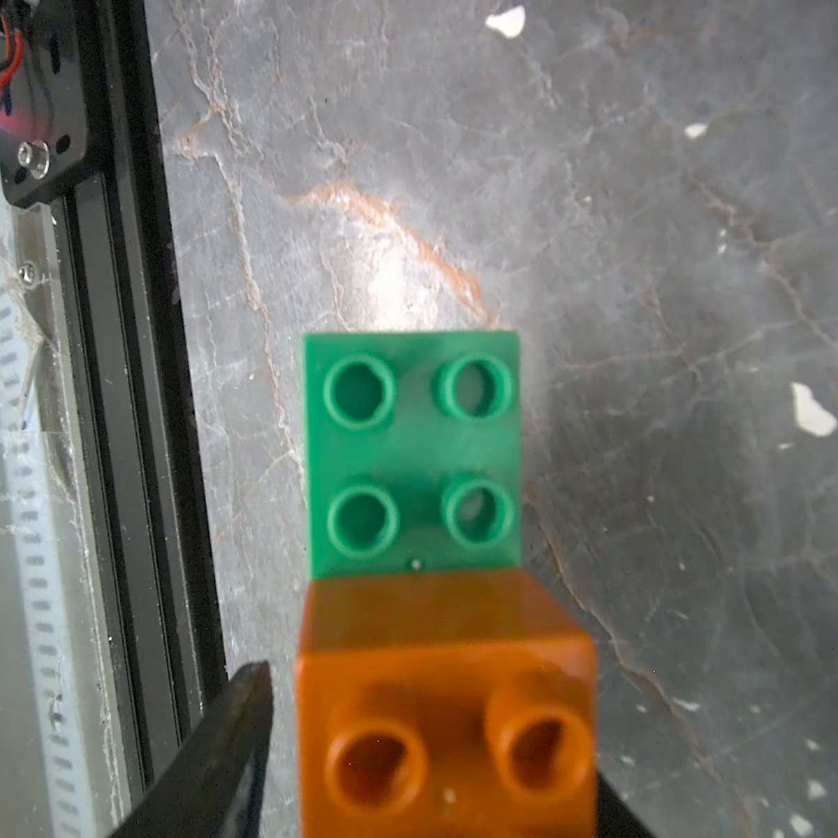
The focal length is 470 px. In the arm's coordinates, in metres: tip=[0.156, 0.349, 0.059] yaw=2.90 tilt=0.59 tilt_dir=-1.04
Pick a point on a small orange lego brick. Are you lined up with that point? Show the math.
Small orange lego brick: at (495, 702)
Where the gripper would land: (453, 589)
Gap right in the picture ≈ 0.028 m
Gap up in the picture ≈ 0.022 m (measured parallel to the ground, though from here the point appears below the landing spot)
Picture right, in the arm's axes = (cos(yaw), sin(yaw)) = (cos(2.90), sin(2.90)) = (-0.971, 0.239)
Picture up, in the arm's axes = (-sin(yaw), cos(yaw)) = (-0.239, -0.971)
Move = gap right × picture right + gap up × picture up = 0.028 × (-0.971, 0.239) + 0.022 × (-0.239, -0.971) = (-0.032, -0.015) m
Goal = tip + move = (0.156, 0.349) + (-0.032, -0.015) = (0.124, 0.334) m
Distance to move = √((-0.032)² + (-0.015)²) = 0.035 m
Lined up (within 0.02 m)? 0.035 ≥ 0.02, so no
